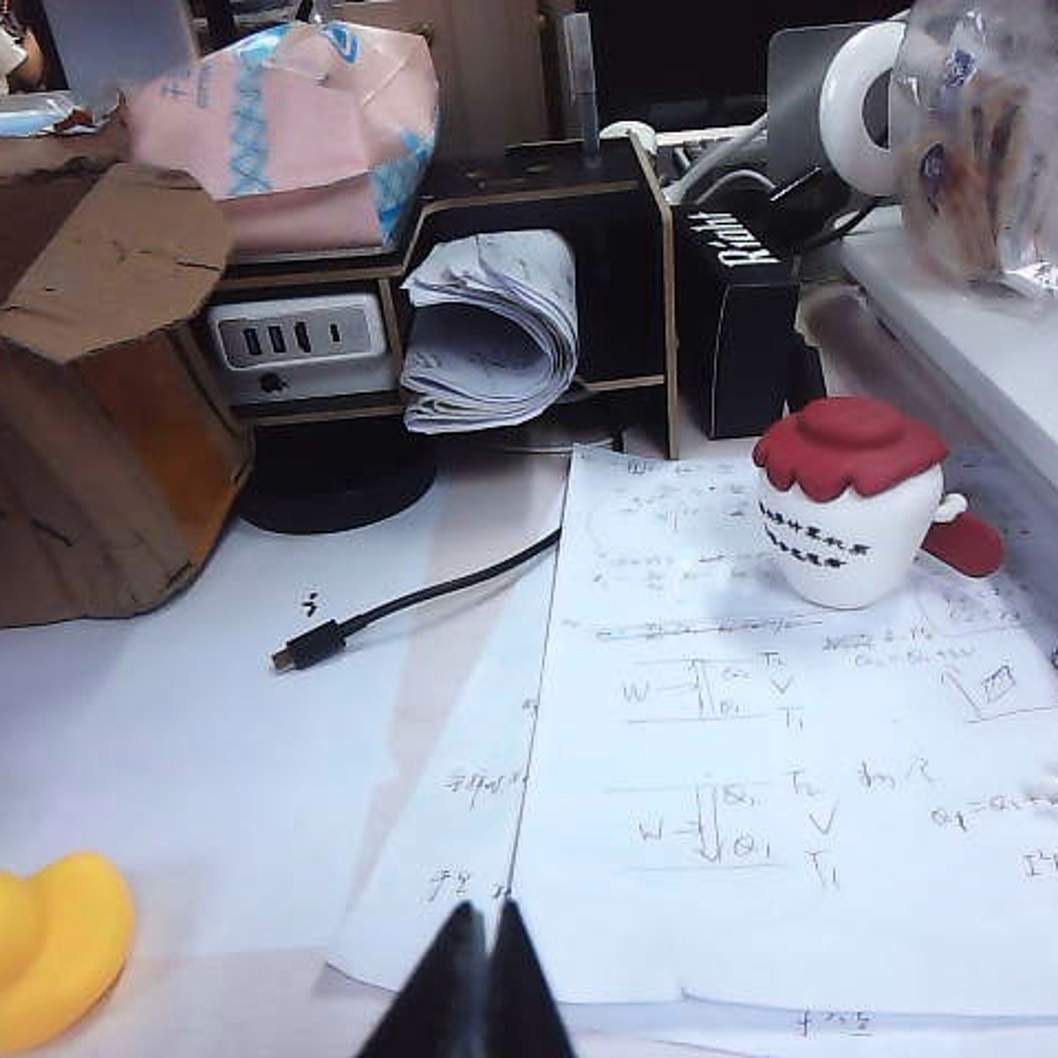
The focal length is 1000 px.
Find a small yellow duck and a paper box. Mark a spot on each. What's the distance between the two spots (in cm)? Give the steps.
Small yellow duck: pixel (14, 953), depth ≈ 23.8 cm
Paper box: pixel (58, 450), depth ≈ 35.6 cm
Offset across the image ≈ 13.8 cm
Depth offset = 35.6 − 23.8 = 11.8 cm
Straight-line distance = √(offset across the image² + depth offset²) = √(13.8² + 11.8²) = 18.2 cm
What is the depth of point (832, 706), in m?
0.335
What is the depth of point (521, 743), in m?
0.329
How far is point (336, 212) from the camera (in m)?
0.425
